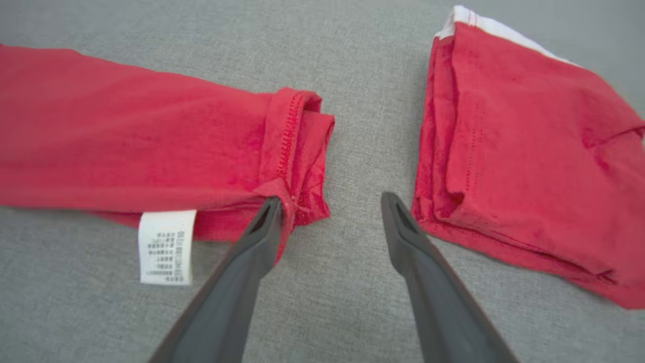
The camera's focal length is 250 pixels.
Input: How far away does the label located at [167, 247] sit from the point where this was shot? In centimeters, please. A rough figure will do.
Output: It's 10 cm away.
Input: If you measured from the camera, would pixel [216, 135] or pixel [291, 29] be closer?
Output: Pixel [216, 135] is nearer.
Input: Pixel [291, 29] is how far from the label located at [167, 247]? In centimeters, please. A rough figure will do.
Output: roughly 21 cm
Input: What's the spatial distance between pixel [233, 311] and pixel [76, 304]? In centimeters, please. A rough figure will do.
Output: Straight line: 14 cm.
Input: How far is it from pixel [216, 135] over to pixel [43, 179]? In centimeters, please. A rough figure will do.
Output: Roughly 11 cm in a straight line.
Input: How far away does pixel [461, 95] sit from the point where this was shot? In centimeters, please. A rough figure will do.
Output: The depth is 15 cm.
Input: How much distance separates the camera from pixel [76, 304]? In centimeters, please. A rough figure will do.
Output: It's about 13 cm away.
